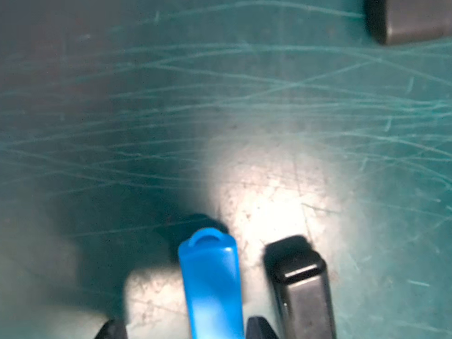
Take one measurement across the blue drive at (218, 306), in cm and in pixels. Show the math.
Physical size ≈ 1.6 cm
Edge pixels: (188, 311), (241, 303)
Size in pixels = sqrt((241 - 188)^2 + (311 - 303)^2) = 54 px
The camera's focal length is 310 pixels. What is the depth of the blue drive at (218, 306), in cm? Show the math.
Distance from the camera = focal length * physical size / size in pixels = 310 * 1.6 / 54 = 9.2 cm
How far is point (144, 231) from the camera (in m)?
0.092
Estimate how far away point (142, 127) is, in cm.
8.2
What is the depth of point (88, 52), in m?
0.076
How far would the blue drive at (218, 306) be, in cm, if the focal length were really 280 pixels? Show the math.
Distance from the camera = focal length * physical size / size in pixels = 280 * 1.6 / 54 = 8.3 cm
